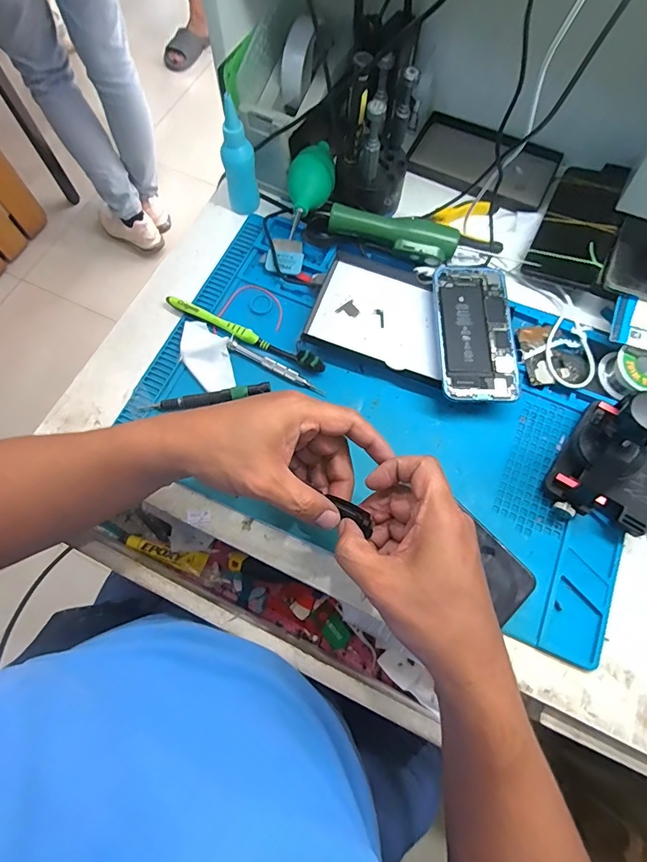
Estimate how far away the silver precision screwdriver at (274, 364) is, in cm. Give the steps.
Opposite edges: (227, 341), (323, 393)
True span parallel to the image plane: about 10.9 cm
Span in the image = sqrt((323 - 227)^2 + (393 - 341)^2) = 109 px
Focal length: about 440 px
Depth = focal length * true span / span in the image = 440 * 10.9 / 109 = 44.0 cm
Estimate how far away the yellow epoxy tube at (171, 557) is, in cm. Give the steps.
Opposite edges: (125, 546), (206, 565)
True span parallel to the image plane: about 8.9 cm
Span in the image = sqrt((206 - 125)^2 + (565 - 546)^2) = 83 px
Depth = focal length * true span / span in the image = 440 * 8.9 / 83 = 47.2 cm
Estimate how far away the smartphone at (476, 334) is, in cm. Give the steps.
Opposite edges: (469, 267), (483, 402)
True span parallel to the image plane: about 13.4 cm
Span in the image = sqrt((483 - 469)^2 + (402 - 267)^2) = 136 px
Depth = focal length * true span / span in the image = 440 * 13.4 / 136 = 43.4 cm
